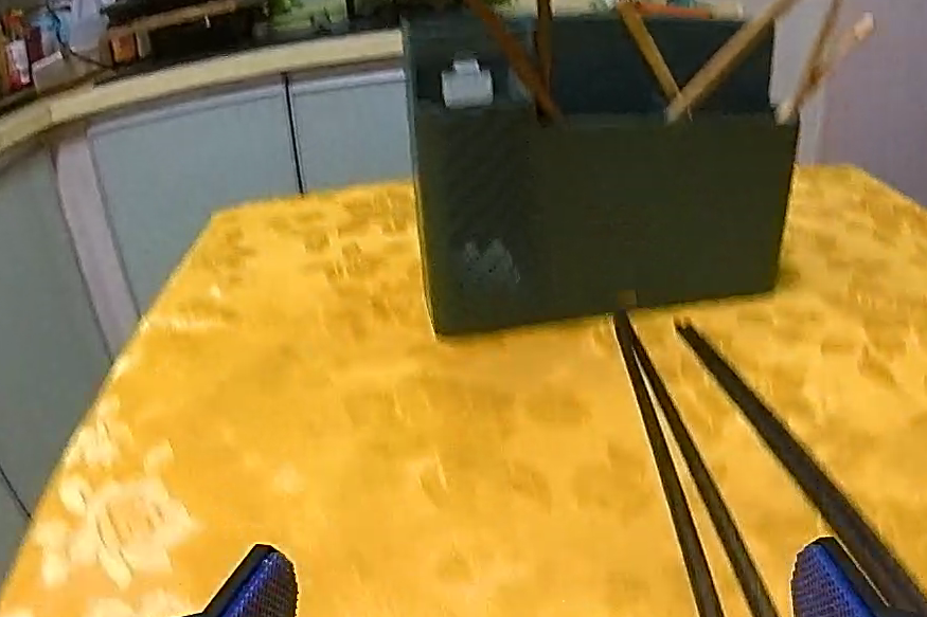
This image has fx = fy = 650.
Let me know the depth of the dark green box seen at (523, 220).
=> 31.5 cm
